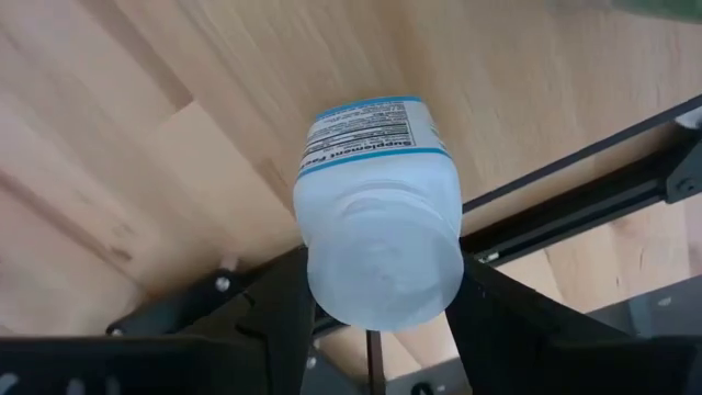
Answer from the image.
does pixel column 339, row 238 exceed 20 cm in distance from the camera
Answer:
No.
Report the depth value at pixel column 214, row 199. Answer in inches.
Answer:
Depth: 9.3 in.
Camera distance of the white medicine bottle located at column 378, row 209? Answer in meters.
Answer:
Roughly 0.082 m from the viewpoint.
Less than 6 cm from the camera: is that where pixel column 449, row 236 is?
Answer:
No.
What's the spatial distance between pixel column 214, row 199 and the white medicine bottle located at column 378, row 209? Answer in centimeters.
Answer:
18.3 cm or so.
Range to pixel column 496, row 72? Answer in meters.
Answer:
Roughly 0.153 m.
